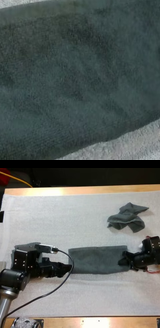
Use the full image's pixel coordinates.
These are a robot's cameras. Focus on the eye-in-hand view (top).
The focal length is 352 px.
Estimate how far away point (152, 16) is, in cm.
38.2
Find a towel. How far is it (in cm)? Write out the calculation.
Pixel: (66, 78)
Edges: (50, 1), (100, 141)
Apparent span = sqrt((100 - 50)^2 + (141 - 1)^2) = 149 px
Actual span: about 13.8 cm
Distance = focal length * actual span / apparent span = 352 * 13.8 / 149 = 32.6 cm
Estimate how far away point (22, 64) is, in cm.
29.6
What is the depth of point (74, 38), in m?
0.326
